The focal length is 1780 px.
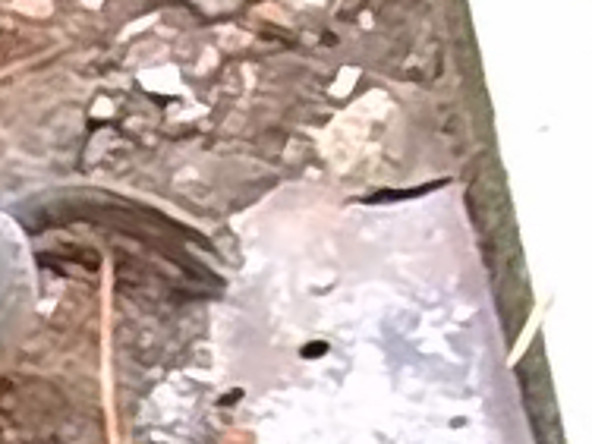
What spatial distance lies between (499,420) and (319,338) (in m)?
0.067

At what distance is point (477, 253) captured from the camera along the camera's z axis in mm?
519

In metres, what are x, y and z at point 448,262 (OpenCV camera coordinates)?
(0.043, 0.012, 0.519)

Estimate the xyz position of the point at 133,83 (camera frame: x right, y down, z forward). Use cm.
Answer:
(-5.8, -5.0, 63.6)

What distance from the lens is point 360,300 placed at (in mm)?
520

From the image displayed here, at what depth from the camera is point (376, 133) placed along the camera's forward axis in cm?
58.4

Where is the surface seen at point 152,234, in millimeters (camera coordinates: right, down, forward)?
(-44, 4, 545)

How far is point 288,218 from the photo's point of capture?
1.819ft

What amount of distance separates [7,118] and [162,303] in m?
0.111

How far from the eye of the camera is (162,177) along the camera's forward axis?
594 mm

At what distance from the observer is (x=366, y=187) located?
567mm

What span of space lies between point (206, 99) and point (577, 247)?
180mm

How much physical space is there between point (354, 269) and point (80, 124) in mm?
136

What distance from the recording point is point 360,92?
61.5 cm

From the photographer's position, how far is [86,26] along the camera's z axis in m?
0.670

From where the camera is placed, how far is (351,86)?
62.7 centimetres
